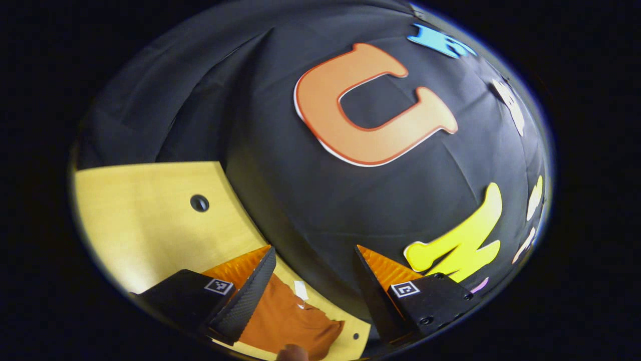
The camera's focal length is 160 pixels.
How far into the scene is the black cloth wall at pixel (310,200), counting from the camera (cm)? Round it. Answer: 31
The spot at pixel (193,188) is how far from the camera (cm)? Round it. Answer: 35
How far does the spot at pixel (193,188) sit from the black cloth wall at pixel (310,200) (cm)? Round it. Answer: 34
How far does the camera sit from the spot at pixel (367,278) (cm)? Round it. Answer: 9
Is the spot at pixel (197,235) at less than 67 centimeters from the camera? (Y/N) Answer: Y
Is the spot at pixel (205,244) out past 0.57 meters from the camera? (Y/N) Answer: N
